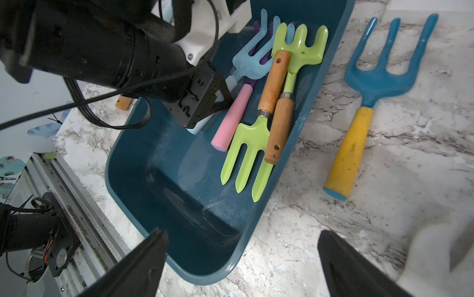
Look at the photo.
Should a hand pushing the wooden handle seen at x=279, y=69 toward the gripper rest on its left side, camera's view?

no

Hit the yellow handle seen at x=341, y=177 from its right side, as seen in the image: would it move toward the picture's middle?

yes

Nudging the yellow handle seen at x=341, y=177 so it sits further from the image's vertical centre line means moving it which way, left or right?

right

